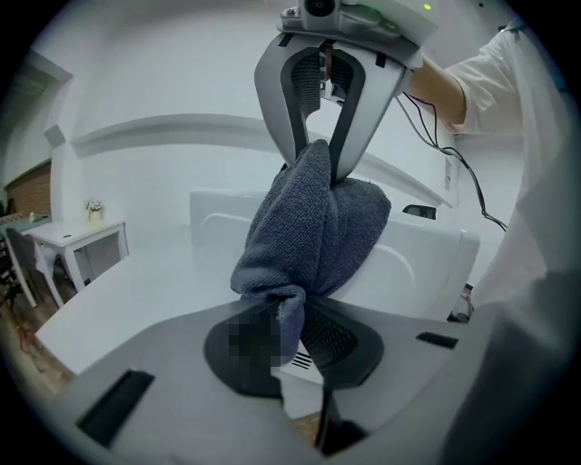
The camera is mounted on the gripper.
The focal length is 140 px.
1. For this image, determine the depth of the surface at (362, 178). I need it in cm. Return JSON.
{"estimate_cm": 116.4}
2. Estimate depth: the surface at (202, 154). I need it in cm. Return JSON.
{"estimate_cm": 78.5}
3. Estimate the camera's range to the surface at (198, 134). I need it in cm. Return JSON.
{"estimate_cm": 73.8}
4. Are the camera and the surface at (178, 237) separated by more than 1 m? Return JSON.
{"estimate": false}
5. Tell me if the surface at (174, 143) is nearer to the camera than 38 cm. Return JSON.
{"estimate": false}
